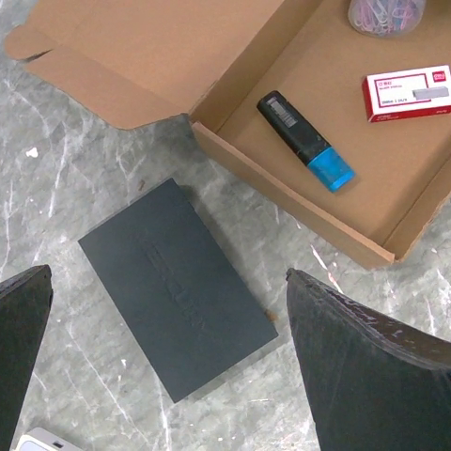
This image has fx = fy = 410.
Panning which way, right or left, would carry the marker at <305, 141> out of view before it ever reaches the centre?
left
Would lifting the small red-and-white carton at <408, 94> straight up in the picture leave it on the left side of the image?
no
